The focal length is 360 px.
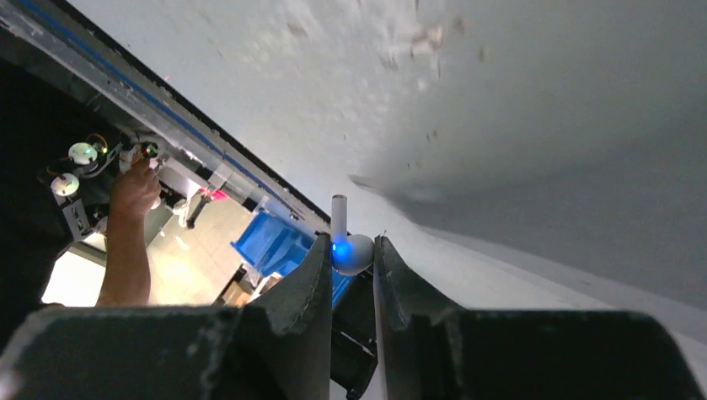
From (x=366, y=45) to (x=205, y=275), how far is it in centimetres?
315.5

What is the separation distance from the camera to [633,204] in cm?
5.2

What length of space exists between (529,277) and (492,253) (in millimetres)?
14

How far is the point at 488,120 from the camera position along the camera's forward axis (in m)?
0.056

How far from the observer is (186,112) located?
0.244 meters

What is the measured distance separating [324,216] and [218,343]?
273 mm

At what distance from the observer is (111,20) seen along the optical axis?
0.151 m

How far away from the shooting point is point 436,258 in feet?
0.582

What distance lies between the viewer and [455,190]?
89mm

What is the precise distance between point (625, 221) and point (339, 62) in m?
0.056

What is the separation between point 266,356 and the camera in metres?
0.042

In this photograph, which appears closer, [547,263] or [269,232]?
[547,263]

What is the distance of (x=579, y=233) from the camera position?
70 millimetres

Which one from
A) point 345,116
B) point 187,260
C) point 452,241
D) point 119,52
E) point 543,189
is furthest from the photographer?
point 187,260

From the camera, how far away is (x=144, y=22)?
4.85 inches

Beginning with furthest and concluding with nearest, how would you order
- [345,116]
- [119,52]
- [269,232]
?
[269,232]
[119,52]
[345,116]

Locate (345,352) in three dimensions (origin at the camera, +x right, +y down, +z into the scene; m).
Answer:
(-0.008, 0.159, 0.375)

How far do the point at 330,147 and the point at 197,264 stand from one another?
3.093m

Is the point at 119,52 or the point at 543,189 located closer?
the point at 543,189

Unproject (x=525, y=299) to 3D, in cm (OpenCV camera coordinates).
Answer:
(6.8, 3.9, 14.2)

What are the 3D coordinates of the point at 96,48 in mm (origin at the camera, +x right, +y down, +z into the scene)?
(-160, -95, 225)

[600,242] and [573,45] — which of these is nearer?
[573,45]

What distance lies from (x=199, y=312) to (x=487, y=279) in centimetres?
13.8
